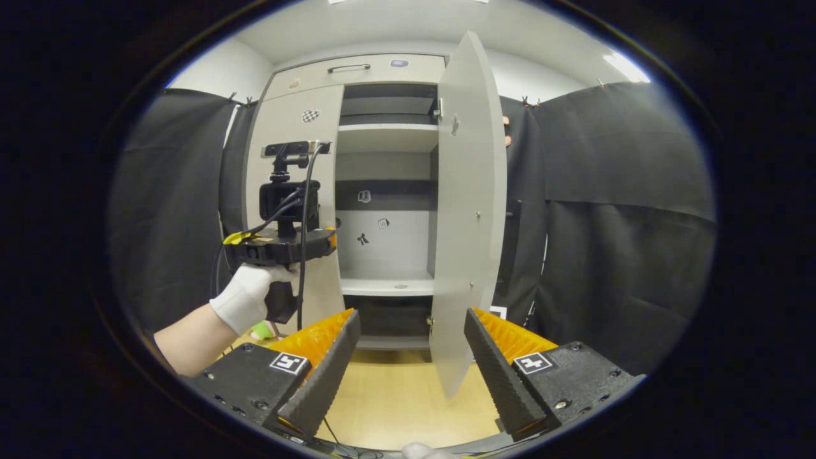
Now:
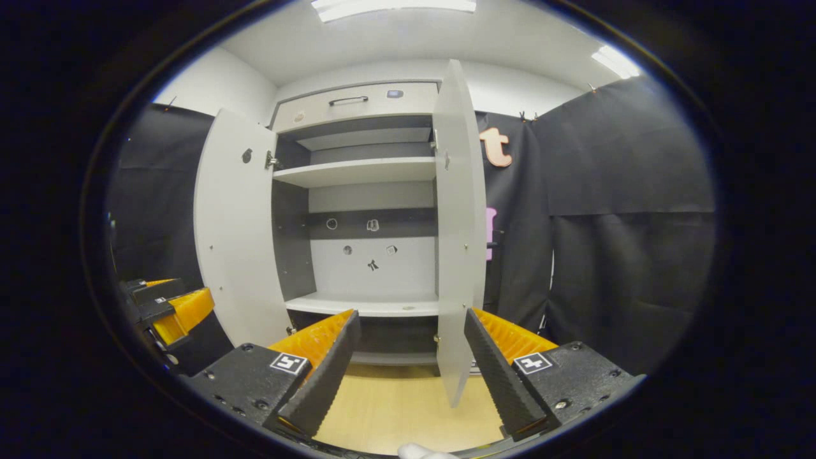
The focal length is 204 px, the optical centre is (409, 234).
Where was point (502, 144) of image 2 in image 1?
[504, 124]
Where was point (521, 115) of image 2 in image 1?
[524, 99]
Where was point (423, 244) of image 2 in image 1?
[417, 218]
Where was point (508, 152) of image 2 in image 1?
[508, 133]
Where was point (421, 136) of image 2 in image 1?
[421, 107]
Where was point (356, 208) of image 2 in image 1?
[347, 179]
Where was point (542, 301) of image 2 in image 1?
[533, 286]
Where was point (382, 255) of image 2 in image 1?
[373, 229]
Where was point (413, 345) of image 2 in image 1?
[403, 326]
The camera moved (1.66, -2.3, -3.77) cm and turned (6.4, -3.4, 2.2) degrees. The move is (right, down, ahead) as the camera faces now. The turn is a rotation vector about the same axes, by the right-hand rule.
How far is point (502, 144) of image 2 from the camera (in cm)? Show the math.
In image 1: (504, 124)
Lens distortion: too large to triangulate
Depth by eye ≈ 97.7 cm
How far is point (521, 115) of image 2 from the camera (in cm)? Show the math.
In image 1: (524, 99)
Lens distortion: too large to triangulate
Depth by eye ≈ 96.9 cm
